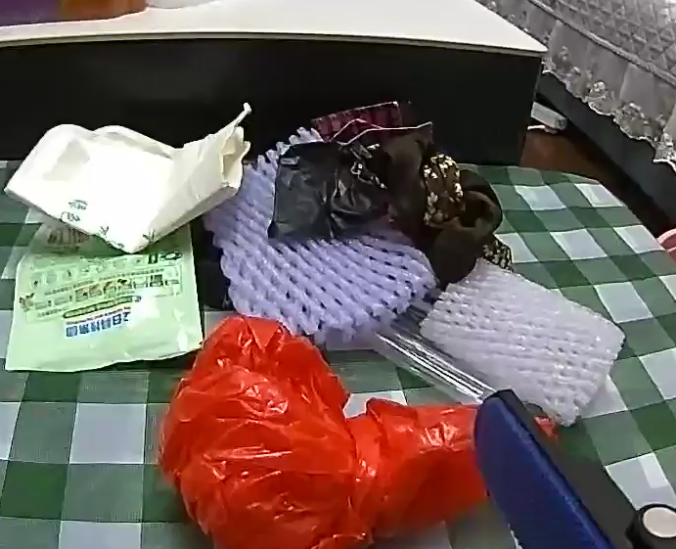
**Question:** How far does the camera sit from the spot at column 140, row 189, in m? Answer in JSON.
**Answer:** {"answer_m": 0.329}

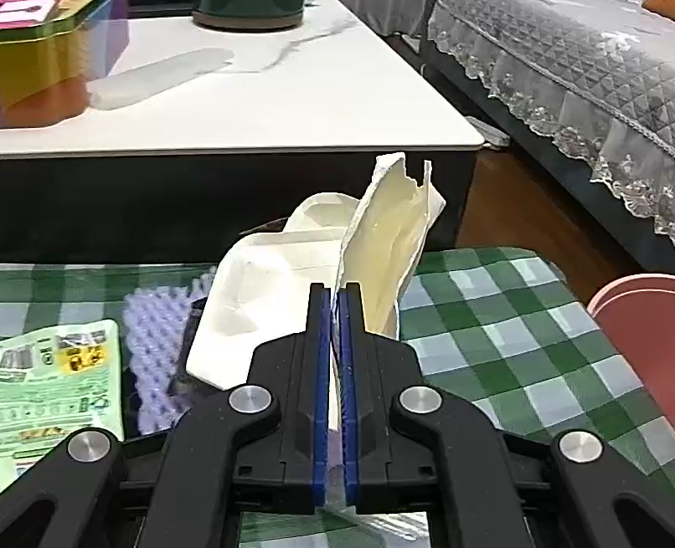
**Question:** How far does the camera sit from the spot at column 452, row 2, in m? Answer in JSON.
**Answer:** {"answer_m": 1.410}

